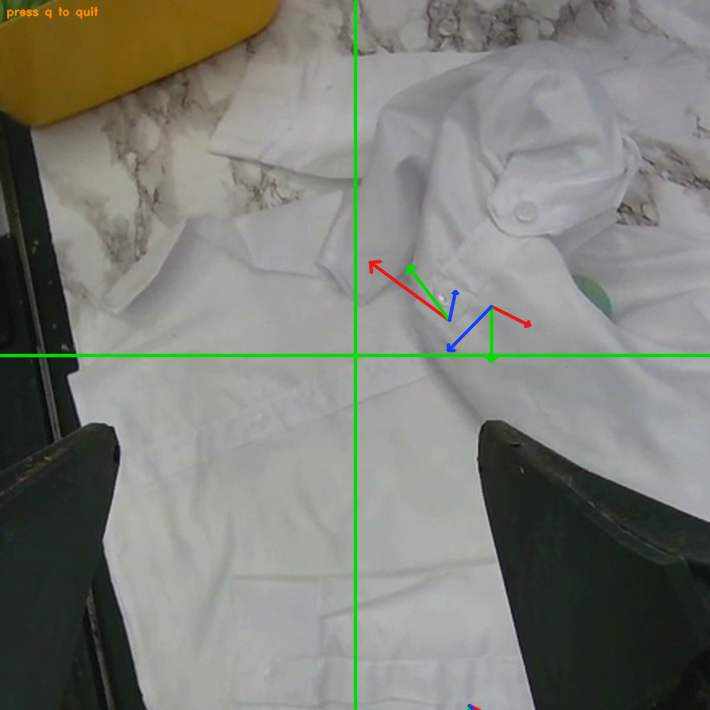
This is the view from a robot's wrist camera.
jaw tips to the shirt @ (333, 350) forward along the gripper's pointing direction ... 20.5 centimeters
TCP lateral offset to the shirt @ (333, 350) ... 1.6 centimeters right
